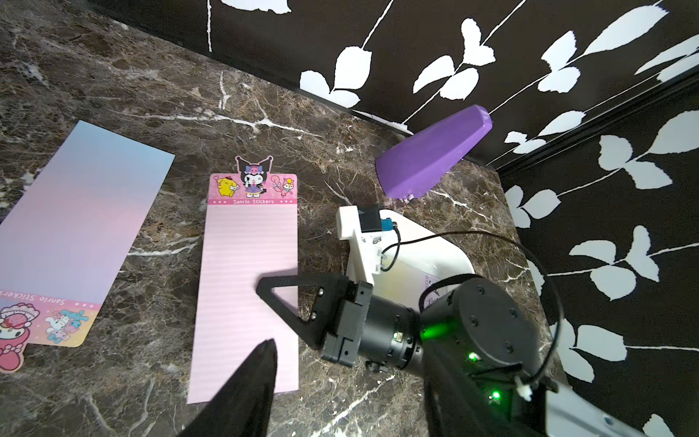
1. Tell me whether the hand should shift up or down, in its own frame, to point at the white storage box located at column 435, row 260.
down
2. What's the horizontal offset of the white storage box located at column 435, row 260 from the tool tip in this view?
17.2 cm to the right
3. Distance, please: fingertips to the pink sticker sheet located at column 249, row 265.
22.1 cm
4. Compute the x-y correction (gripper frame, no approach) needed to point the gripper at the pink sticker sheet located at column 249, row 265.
10.9 cm to the left, 9.3 cm down
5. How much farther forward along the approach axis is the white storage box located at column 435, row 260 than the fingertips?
30.5 cm
